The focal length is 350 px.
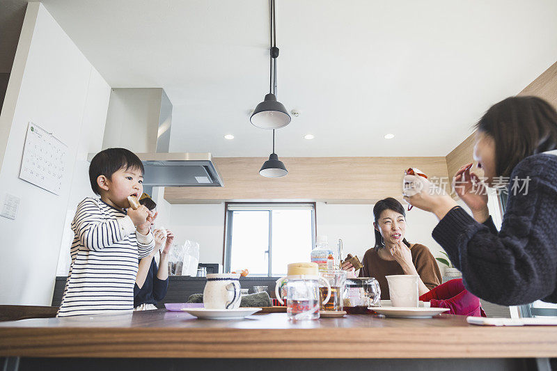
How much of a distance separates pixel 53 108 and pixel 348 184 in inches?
134

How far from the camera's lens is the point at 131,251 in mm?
1309

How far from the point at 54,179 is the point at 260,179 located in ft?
8.76

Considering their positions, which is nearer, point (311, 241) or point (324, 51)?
point (324, 51)

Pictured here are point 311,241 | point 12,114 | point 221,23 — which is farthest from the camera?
point 311,241

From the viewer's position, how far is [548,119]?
0.79 m

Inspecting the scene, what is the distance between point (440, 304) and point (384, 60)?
2.25 metres

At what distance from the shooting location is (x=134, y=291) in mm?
1500

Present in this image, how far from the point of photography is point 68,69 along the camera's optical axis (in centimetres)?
258

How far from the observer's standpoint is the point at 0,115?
206cm

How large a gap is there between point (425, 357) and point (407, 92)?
316 cm

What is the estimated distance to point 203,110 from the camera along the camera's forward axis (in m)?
3.63

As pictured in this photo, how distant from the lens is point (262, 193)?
15.4ft

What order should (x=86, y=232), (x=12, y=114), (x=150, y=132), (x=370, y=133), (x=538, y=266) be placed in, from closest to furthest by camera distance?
1. (x=538, y=266)
2. (x=86, y=232)
3. (x=12, y=114)
4. (x=150, y=132)
5. (x=370, y=133)

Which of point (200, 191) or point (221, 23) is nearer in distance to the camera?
point (221, 23)

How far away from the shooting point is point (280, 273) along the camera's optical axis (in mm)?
4832

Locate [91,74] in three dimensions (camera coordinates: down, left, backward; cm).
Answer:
(-92, 155, -293)

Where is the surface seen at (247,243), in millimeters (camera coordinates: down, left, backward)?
(804, 431, -4926)

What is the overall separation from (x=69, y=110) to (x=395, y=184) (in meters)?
3.75

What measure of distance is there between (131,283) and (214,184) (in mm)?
2034

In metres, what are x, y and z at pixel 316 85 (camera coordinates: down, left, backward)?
(-0.89, -0.34, -3.16)

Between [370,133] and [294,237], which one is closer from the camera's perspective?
[370,133]

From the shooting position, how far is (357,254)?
4.71 metres
